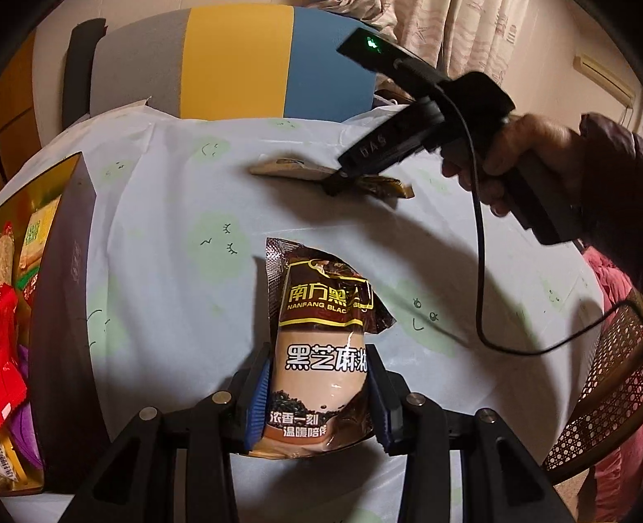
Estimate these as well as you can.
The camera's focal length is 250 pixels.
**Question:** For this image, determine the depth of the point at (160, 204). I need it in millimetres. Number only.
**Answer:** 186

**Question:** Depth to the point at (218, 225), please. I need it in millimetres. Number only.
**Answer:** 181

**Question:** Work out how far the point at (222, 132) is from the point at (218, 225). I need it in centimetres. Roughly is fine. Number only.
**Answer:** 21

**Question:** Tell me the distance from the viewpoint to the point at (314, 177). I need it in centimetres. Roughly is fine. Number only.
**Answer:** 24

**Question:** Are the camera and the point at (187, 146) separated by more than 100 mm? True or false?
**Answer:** True

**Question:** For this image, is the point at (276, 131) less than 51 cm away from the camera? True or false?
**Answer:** True

